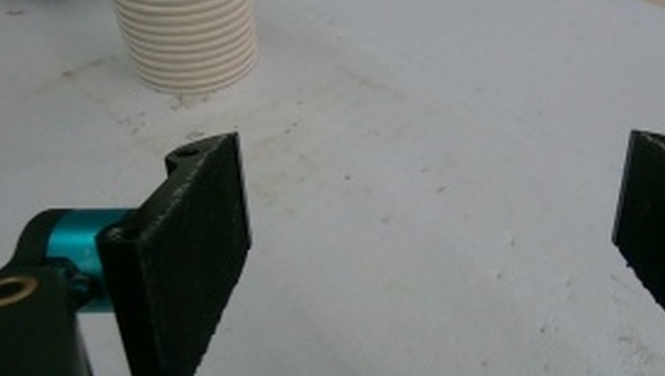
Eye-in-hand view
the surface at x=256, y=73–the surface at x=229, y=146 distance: 21.3 cm
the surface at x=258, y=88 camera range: 30.4 cm
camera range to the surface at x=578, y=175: 24.8 cm
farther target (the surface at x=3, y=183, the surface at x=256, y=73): the surface at x=256, y=73
